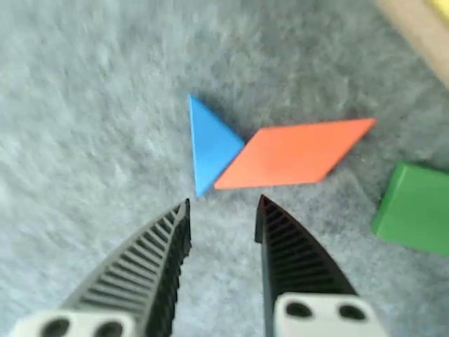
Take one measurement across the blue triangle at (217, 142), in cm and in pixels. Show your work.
Physical span: about 2.3 cm
Edges: (191, 145), (243, 141)
Span in pixels = sqrt((243 - 191)^2 + (145 - 141)^2) = 52 px
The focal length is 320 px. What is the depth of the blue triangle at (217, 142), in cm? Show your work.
Distance = focal length * physical span / span in pixels = 320 * 2.3 / 52 = 14.2 cm
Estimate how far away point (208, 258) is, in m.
0.168
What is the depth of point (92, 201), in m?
0.167
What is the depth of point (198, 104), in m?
0.141
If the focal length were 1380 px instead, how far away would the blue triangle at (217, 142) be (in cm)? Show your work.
Distance = focal length * physical span / span in pixels = 1380 * 2.3 / 52 = 61.0 cm
